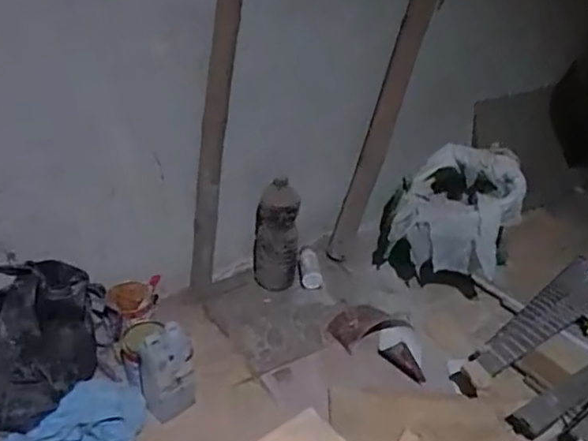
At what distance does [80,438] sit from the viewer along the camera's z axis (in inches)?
43.88

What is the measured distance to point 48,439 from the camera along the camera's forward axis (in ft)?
3.611

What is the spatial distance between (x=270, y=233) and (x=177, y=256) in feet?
0.784

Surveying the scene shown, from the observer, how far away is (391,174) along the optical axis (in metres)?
1.920

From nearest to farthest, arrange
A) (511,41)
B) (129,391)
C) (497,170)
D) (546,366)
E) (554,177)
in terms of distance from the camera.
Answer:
1. (129,391)
2. (546,366)
3. (497,170)
4. (511,41)
5. (554,177)

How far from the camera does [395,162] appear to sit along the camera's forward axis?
1934 millimetres

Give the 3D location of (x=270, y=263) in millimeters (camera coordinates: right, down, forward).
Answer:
(-61, 112, 1551)

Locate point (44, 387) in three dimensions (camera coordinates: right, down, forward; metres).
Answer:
(-0.495, 0.332, 1.176)

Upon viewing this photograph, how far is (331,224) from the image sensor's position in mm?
1691

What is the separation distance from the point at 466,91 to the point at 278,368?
3.489 feet

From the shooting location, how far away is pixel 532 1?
5.840 ft

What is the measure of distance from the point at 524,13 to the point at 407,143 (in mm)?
492

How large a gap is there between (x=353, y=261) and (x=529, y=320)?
469mm

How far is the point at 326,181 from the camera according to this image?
163.8cm

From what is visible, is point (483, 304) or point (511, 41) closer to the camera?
point (483, 304)

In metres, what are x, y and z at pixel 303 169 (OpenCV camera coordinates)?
(0.025, -0.135, 1.597)

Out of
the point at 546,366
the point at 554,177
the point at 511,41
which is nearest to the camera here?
the point at 546,366

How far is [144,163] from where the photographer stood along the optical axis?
1.316m

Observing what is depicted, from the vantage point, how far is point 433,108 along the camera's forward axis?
1.882 m

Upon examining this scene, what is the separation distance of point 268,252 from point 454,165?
52.2cm

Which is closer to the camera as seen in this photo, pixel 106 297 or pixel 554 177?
pixel 106 297

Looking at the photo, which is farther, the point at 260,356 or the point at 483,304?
the point at 483,304

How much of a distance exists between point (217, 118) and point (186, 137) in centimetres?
8.0
